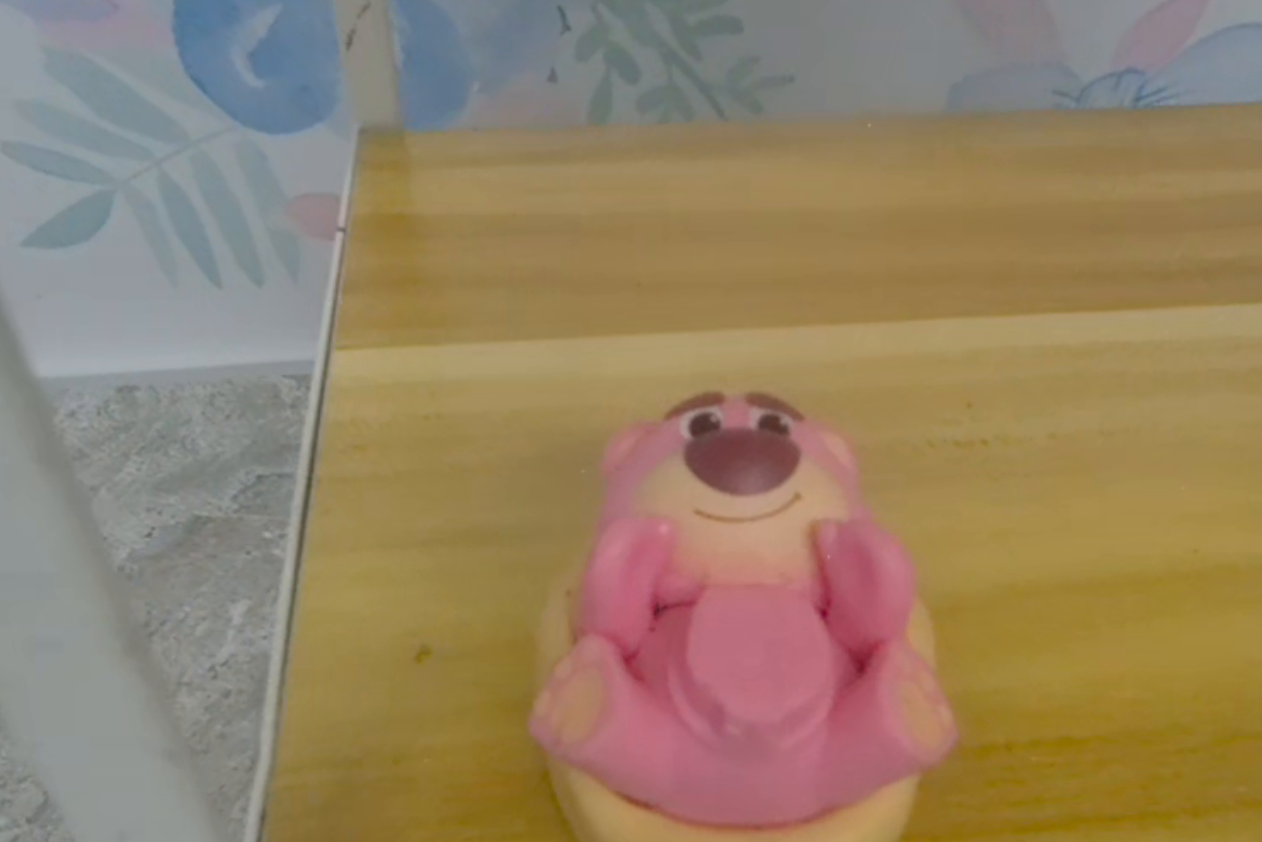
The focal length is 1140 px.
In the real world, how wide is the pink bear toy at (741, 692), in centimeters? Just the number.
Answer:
4.2
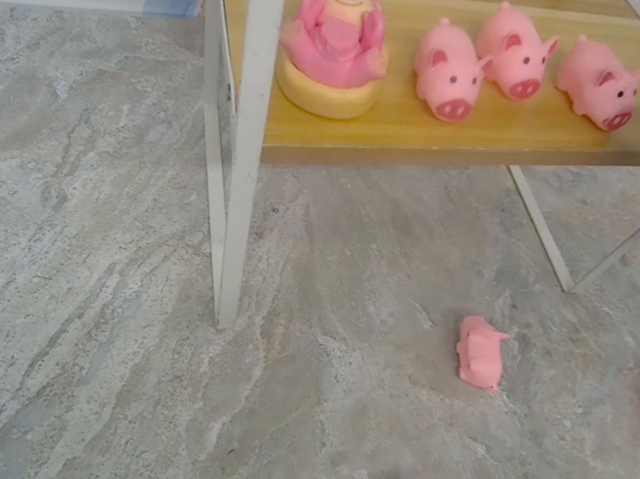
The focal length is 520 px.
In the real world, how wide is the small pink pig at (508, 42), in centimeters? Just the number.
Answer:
4.1
